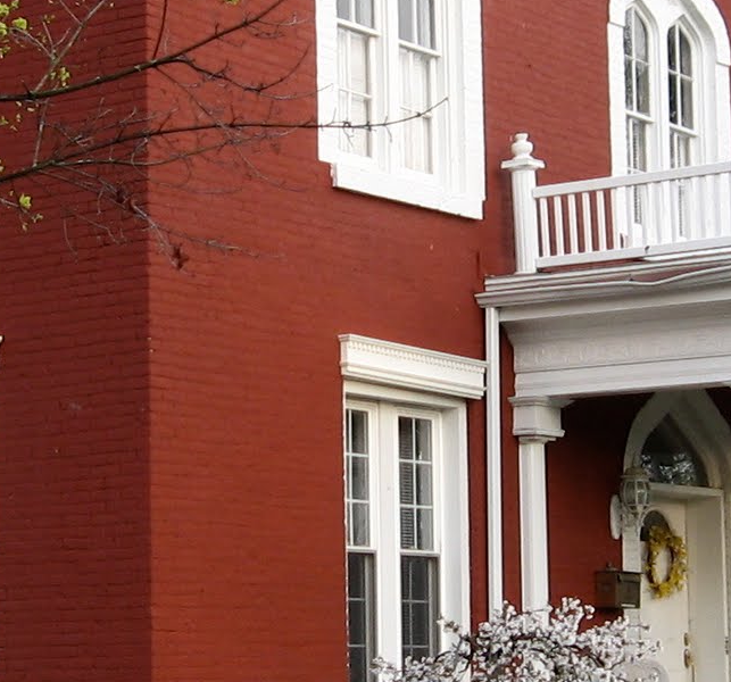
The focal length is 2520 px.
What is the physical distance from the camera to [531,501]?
17.3 metres

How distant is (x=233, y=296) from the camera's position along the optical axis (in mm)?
15096

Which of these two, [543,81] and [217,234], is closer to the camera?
[217,234]

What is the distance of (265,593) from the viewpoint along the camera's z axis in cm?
1512

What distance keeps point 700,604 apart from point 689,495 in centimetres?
102

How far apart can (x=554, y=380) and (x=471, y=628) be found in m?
1.78

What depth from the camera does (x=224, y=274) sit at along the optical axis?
15.0 metres

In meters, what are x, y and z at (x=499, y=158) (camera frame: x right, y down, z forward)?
(0.94, -1.28, 17.75)

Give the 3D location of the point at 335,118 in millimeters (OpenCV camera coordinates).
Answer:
(-188, -1420, 16082)

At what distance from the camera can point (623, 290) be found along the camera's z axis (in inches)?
652

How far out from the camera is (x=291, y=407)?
50.9 feet

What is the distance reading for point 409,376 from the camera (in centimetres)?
1647

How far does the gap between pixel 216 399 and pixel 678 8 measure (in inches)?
276

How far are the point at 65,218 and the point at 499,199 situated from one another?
397 centimetres

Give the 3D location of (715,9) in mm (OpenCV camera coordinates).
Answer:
(2842, -2693, 20555)

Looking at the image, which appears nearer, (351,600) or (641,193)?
(351,600)

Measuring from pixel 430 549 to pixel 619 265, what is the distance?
2314mm

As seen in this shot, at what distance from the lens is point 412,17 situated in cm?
1724

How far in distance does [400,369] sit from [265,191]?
168 centimetres

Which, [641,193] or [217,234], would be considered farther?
[641,193]

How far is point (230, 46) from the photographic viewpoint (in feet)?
50.2
